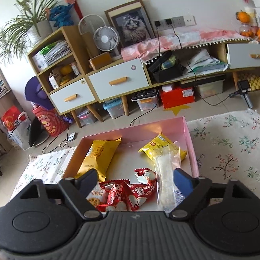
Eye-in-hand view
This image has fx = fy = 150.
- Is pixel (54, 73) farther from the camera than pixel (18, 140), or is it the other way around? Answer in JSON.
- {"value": "pixel (18, 140)"}
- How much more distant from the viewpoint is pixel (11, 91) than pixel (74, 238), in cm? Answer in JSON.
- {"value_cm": 133.3}
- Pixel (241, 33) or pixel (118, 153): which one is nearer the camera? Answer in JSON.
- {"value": "pixel (118, 153)"}
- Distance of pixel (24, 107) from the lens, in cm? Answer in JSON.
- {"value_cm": 150.9}
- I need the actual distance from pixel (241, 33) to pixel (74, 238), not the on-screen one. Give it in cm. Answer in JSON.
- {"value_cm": 132.1}
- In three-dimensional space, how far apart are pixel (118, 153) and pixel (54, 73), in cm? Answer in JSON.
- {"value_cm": 102.1}
